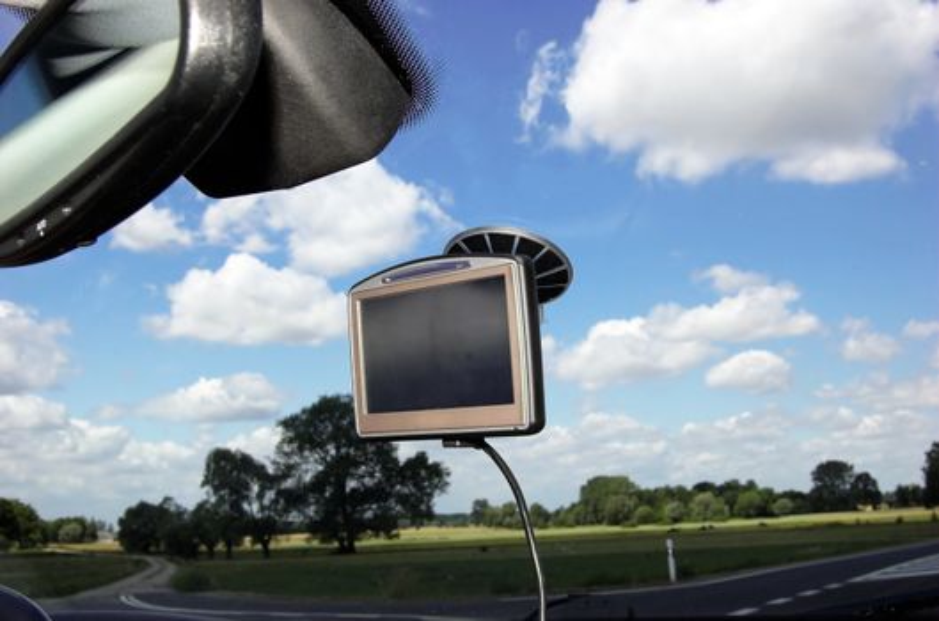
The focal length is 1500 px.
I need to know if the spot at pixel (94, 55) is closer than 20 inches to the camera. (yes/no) no
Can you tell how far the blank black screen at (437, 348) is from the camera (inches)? It's 32.5 inches away.
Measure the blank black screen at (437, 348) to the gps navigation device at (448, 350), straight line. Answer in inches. About 0.3 inches.
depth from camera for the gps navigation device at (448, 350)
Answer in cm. About 82.1 centimetres from the camera.
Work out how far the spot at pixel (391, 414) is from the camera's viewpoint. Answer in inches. Its depth is about 33.4 inches.
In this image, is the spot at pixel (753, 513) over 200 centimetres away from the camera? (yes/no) no
